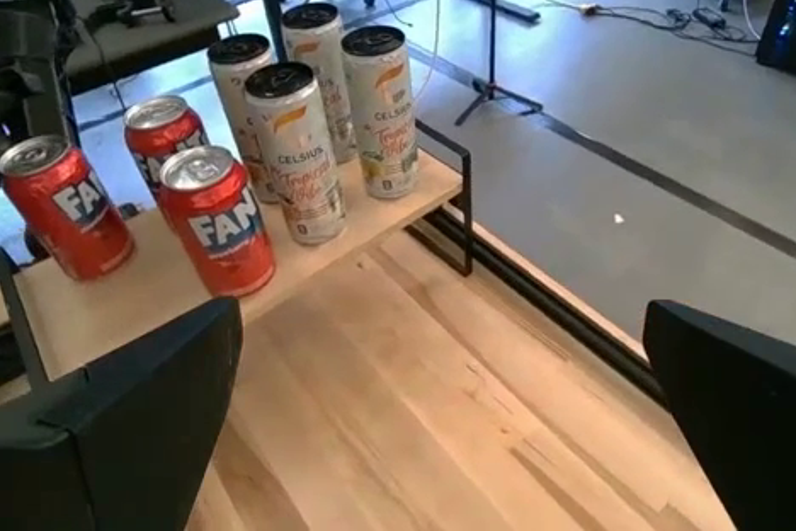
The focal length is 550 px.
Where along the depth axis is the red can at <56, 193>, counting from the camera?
The depth of the red can at <56, 193> is 0.43 m.

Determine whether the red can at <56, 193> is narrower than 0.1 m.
yes

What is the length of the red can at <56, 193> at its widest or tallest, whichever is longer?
The longest visible dimension of the red can at <56, 193> is 0.13 m.

